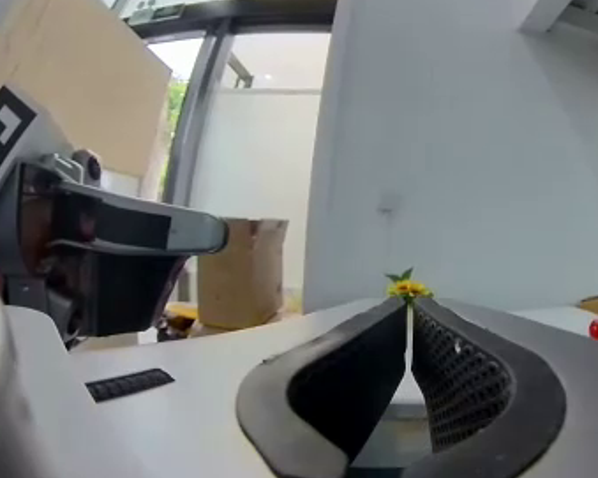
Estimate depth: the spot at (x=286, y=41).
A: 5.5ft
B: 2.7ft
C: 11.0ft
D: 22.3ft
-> A
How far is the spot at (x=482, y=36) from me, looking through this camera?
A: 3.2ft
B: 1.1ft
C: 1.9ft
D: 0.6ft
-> A
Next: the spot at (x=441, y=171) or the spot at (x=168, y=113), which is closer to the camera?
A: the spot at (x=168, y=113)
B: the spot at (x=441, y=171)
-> B
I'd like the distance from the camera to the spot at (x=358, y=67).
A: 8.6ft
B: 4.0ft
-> B
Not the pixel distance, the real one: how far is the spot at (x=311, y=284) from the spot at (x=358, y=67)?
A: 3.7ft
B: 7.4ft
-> A
